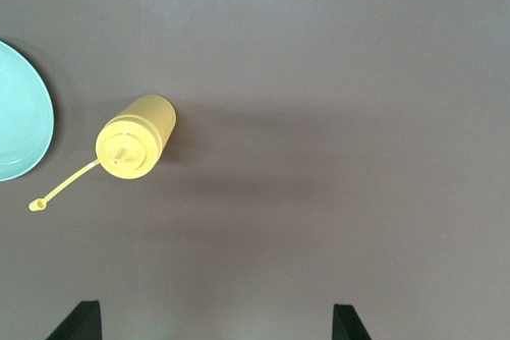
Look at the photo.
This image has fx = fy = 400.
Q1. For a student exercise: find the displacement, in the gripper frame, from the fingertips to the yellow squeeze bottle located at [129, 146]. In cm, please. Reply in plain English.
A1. Measured from the fingertips in the gripper frame, the yellow squeeze bottle located at [129, 146] lies 10.0 centimetres to the left, 5.6 centimetres up and 22.5 centimetres forward.

